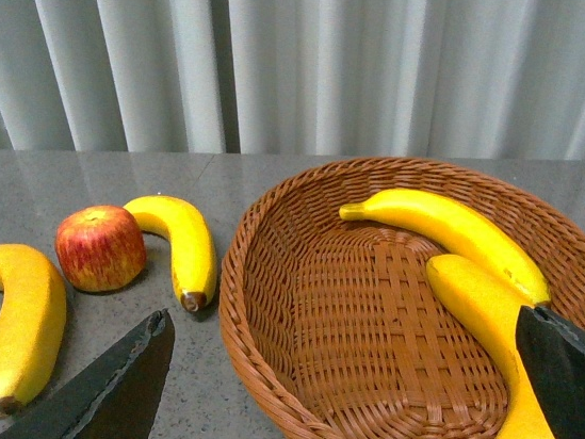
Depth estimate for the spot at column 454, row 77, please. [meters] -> Approximately 0.609 m
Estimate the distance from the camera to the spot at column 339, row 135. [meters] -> Approximately 0.635 m
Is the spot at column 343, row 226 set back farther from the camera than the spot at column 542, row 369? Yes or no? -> Yes
